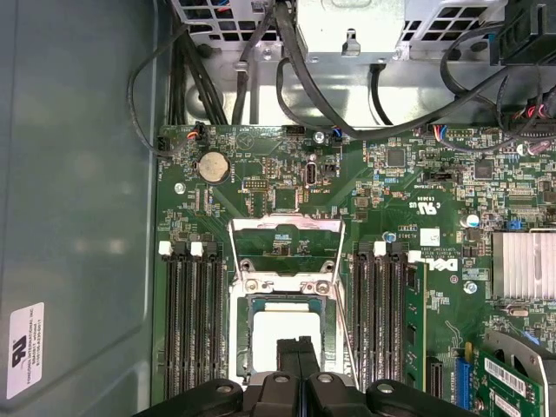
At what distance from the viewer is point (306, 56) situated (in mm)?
160

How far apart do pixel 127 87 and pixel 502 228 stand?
0.827ft

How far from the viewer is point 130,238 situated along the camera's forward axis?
0.206 metres

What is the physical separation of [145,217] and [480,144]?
9.01 inches

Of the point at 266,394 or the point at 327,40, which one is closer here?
the point at 266,394

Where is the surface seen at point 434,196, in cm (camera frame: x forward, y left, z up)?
(22.9, -10.6, 1.0)

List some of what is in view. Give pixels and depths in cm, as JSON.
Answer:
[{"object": "cpu cover", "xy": [287, 221], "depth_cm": 22.7}, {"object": "green motherboard", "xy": [261, 166], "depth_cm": 23.5}]

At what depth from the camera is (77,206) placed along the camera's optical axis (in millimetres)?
154

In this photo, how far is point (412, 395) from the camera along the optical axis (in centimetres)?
10.0

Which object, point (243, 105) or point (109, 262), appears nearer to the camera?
point (109, 262)

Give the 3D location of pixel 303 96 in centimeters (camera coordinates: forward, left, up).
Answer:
(25.0, -2.0, 8.4)

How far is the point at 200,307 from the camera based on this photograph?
229 mm

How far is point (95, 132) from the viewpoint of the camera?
16.8cm

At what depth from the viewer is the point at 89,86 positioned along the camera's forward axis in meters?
0.162

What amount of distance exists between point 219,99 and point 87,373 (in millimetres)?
188

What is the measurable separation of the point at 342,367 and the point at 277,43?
0.227 meters

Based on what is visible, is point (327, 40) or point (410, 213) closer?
point (327, 40)

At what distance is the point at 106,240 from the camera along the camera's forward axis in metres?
0.179
